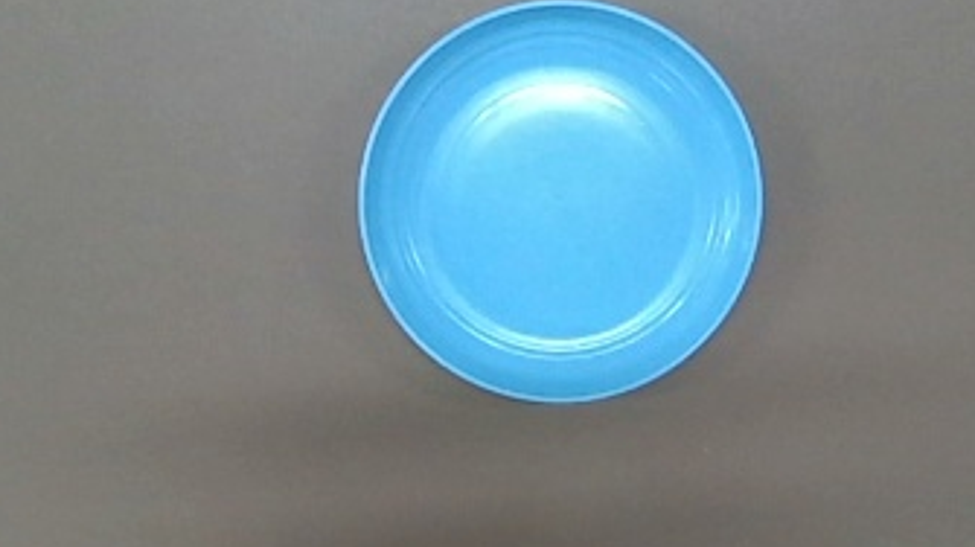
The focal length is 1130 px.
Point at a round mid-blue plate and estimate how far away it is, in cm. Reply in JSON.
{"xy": [560, 164], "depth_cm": 56.8}
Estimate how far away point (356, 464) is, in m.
0.602
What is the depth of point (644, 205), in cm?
57.0
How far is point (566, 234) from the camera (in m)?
0.573
